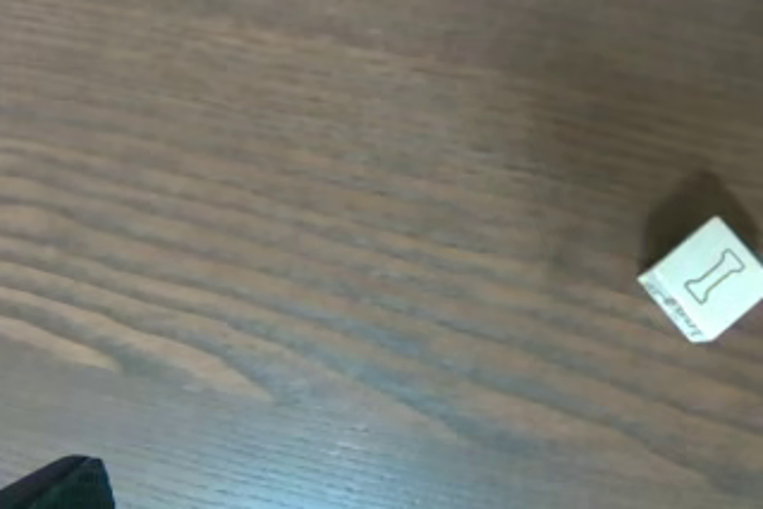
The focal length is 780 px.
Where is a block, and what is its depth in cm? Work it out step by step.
Location: (709, 283)
Edge pixels: (669, 314), (747, 250)
Size in the image = sqrt((747 - 669)^2 + (314 - 250)^2) = 101 px
Actual size: about 3.3 cm
Distance = focal length * actual size / size in the image = 780 * 3.3 / 101 = 25.5 cm
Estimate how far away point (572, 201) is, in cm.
29.4
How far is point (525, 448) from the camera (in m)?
0.279
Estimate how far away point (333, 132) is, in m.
0.303
